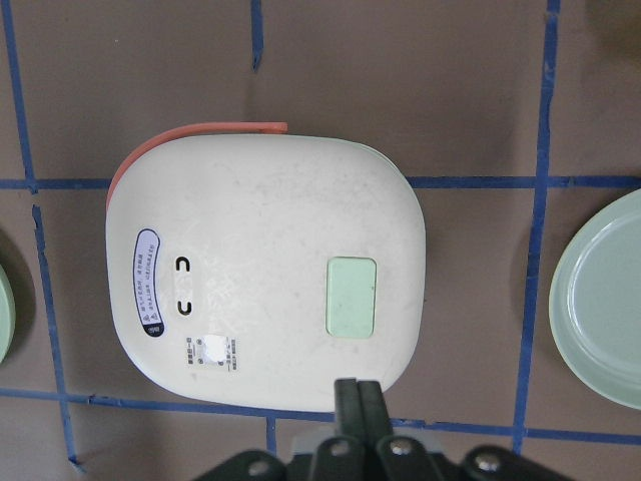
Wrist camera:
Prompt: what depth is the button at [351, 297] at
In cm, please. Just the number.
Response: 24.7

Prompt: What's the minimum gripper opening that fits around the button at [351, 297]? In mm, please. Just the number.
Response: 26

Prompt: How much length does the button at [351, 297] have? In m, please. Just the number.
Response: 0.045

